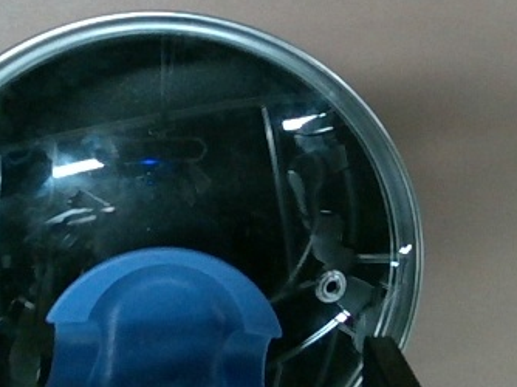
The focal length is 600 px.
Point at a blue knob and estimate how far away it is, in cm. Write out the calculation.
Pixel: (163, 359)
Opposite edges: (53, 353), (264, 370)
Size in pixels = √((264 - 53)² + (370 - 353)²) = 212 px
Real size ≈ 5.2 cm
Distance = focal length · real size / size in pixels = 600 · 5.2 / 212 = 14.7 cm
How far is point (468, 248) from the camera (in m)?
0.298
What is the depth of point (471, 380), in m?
0.314
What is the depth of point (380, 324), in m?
0.209
